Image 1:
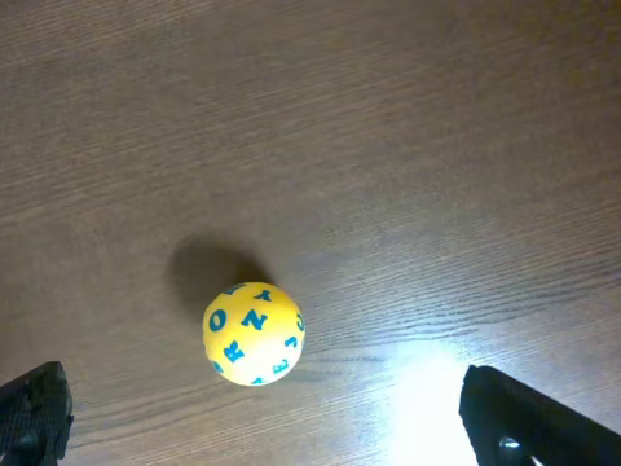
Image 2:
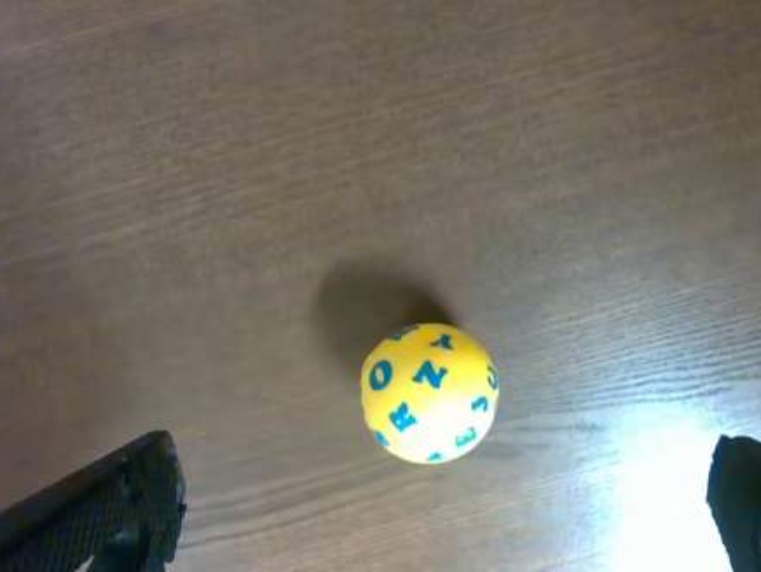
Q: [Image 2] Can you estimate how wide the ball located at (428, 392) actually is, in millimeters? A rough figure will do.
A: 62 mm
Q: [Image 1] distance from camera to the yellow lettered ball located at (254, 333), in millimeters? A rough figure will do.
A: 246 mm
